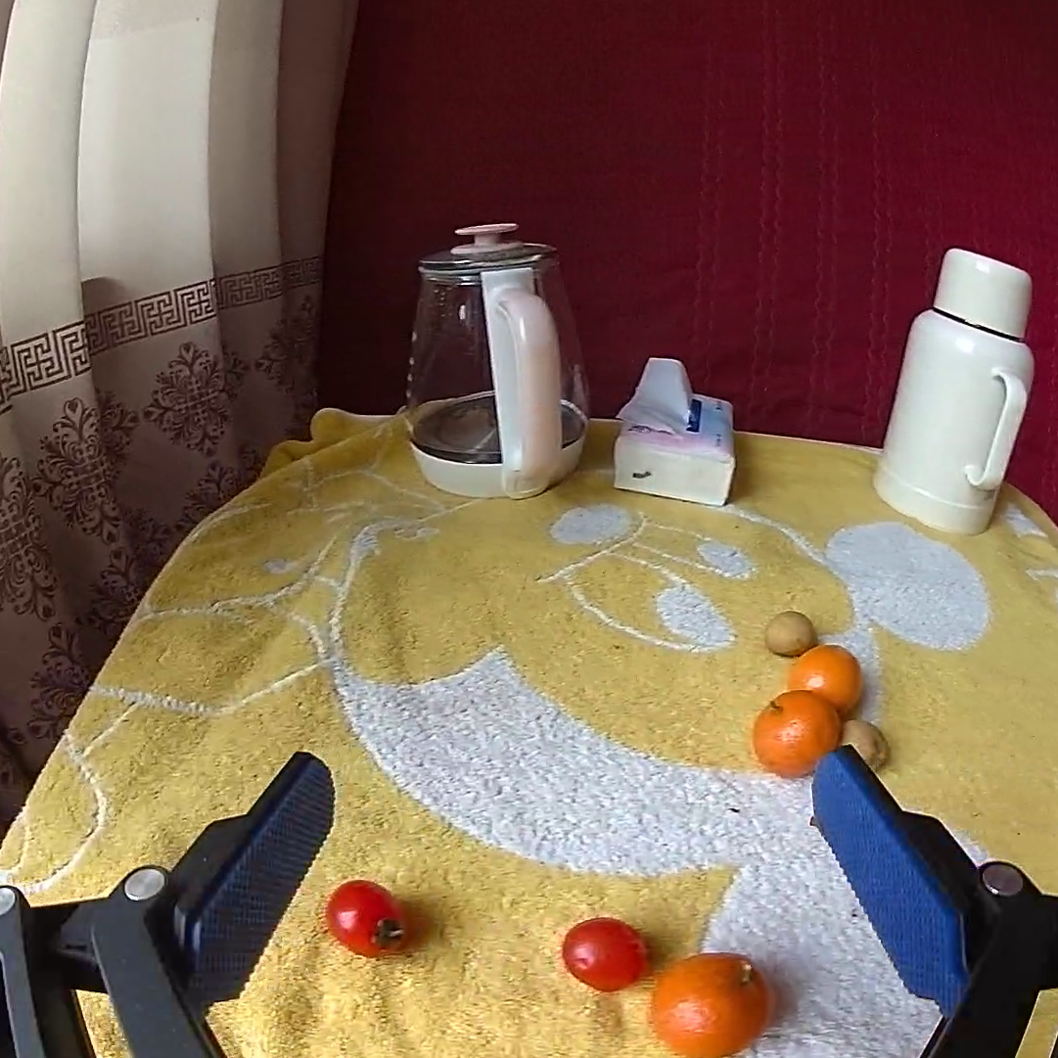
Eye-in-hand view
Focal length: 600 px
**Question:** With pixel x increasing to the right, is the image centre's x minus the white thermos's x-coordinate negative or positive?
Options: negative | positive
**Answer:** negative

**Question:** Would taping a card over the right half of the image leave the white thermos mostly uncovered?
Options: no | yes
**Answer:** no

